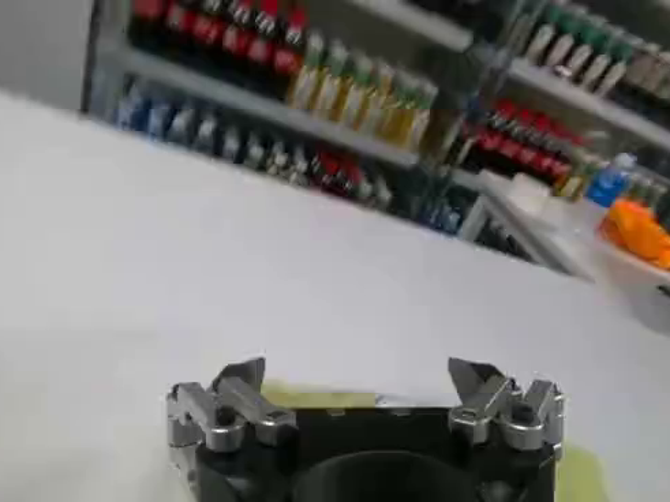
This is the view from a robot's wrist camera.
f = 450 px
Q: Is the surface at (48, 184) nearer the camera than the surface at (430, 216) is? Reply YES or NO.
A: YES
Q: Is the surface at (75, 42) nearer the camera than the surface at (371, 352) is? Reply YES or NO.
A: NO
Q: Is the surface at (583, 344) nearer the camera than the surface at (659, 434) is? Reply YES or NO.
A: NO
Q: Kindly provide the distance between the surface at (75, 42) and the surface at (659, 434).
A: Somewhere around 196.3 centimetres.
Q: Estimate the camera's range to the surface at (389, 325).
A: Depth: 43.6 centimetres.
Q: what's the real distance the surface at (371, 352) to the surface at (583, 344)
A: Just about 33.6 centimetres.
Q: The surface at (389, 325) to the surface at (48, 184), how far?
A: My estimate is 34.6 centimetres.
